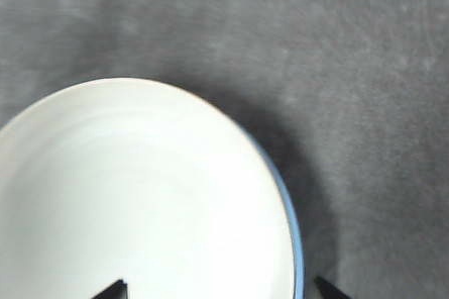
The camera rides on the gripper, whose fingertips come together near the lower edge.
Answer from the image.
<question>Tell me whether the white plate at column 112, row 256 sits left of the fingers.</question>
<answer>yep</answer>
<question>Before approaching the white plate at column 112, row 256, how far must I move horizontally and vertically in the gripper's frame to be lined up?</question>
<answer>left 6.1 cm / down 6.1 cm</answer>
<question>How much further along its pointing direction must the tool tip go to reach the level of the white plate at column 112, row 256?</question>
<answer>12.6 cm</answer>
